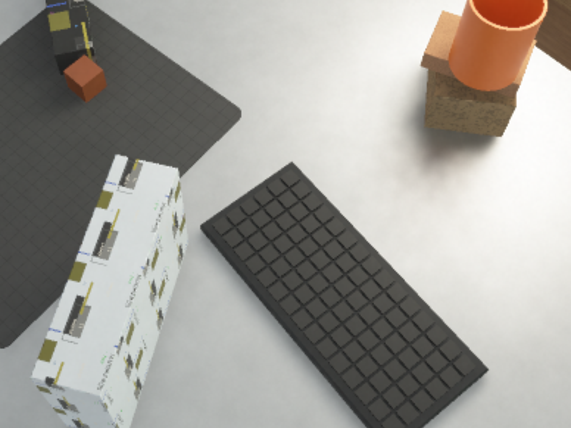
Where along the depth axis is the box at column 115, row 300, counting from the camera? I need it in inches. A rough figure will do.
29 inches
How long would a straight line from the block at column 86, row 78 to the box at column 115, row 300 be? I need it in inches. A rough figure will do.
14 inches
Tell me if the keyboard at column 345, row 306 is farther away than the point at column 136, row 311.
yes
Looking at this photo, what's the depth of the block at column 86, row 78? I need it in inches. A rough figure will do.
39 inches
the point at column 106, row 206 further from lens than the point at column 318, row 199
no
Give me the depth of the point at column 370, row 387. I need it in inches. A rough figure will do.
34 inches
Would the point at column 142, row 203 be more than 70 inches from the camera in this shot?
no
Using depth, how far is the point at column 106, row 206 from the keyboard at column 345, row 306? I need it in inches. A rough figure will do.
11 inches
